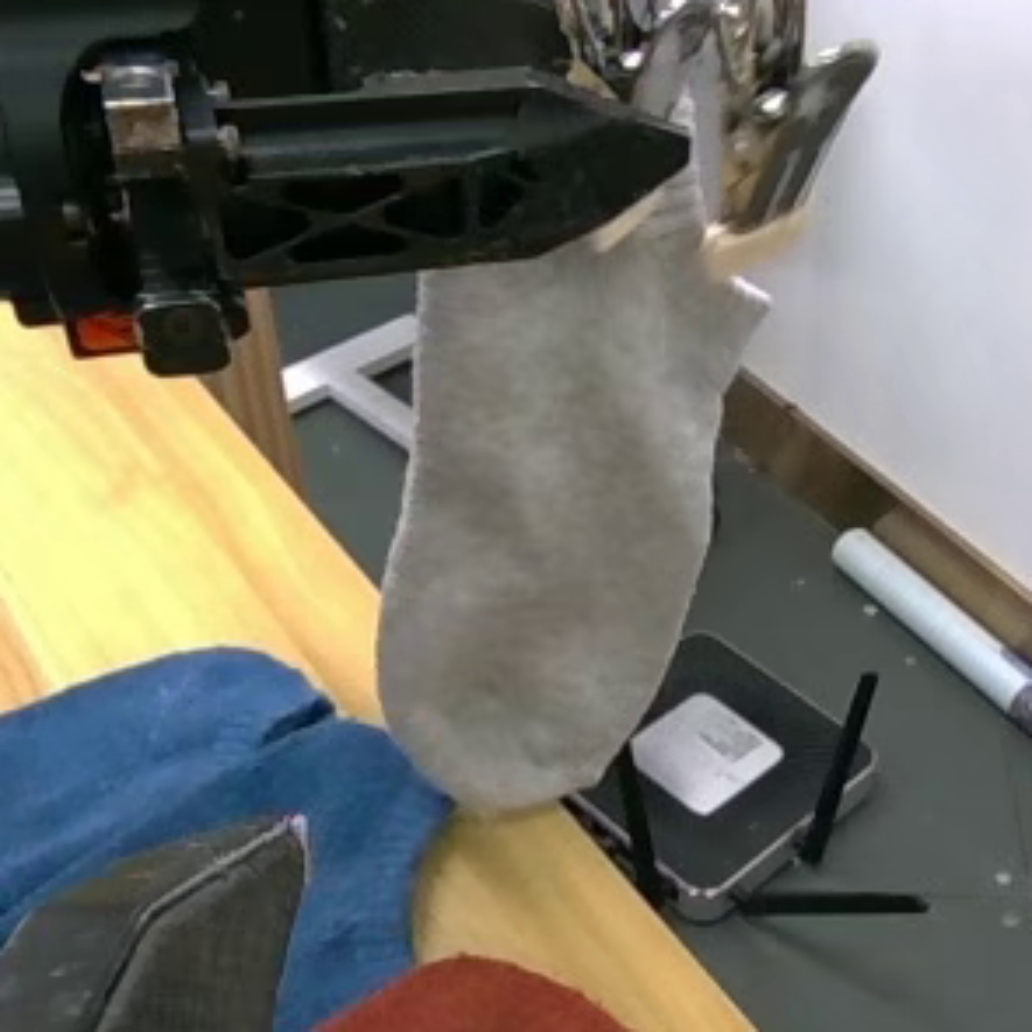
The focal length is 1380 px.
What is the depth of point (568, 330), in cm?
27.5
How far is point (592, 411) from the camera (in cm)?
29.4
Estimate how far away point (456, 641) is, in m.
0.338
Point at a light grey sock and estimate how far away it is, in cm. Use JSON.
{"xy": [575, 369], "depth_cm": 28.4}
